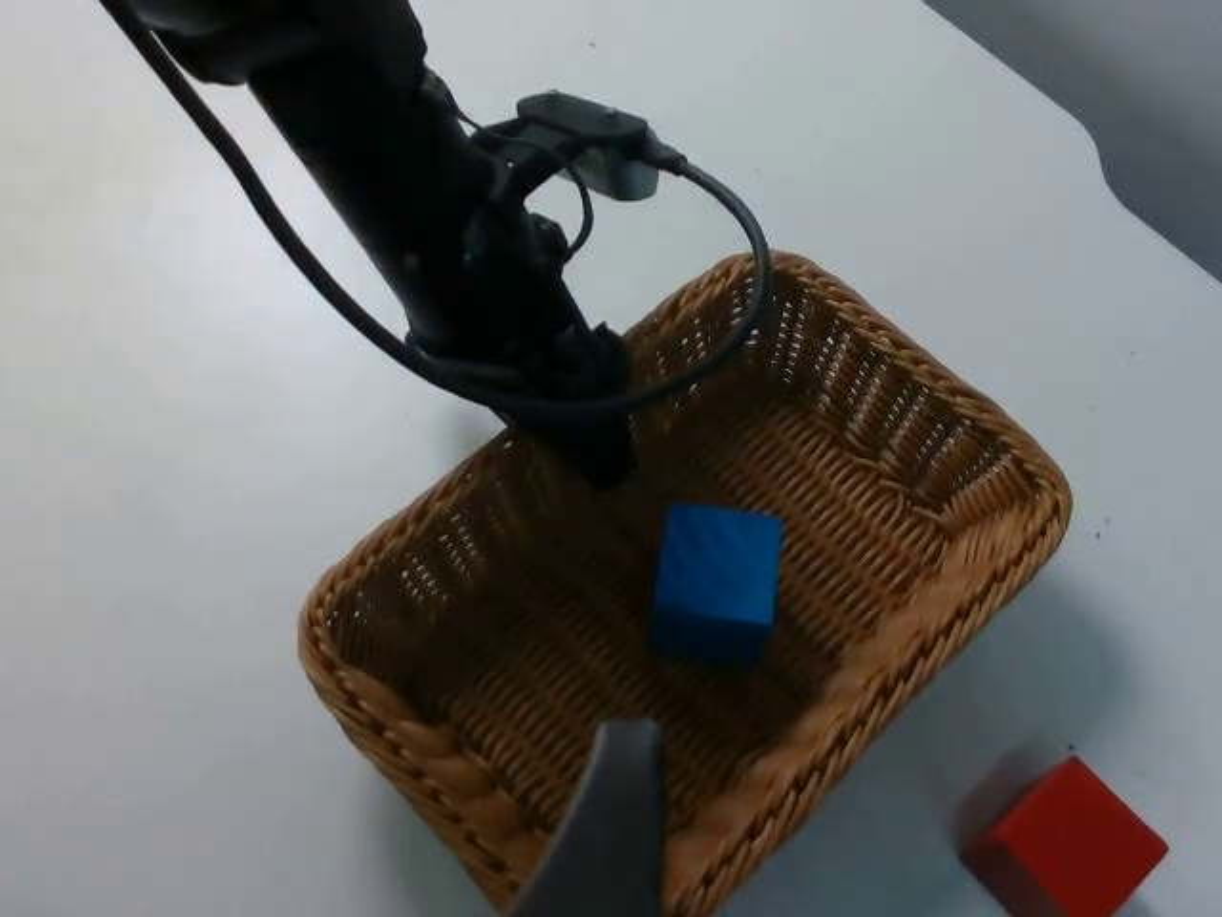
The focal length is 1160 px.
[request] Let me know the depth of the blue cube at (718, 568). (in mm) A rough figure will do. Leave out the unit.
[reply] 483
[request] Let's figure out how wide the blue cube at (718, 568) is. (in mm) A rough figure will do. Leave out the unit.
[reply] 50
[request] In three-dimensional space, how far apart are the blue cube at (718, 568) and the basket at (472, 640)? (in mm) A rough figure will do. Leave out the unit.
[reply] 119
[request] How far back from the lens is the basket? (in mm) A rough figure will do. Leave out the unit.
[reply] 522
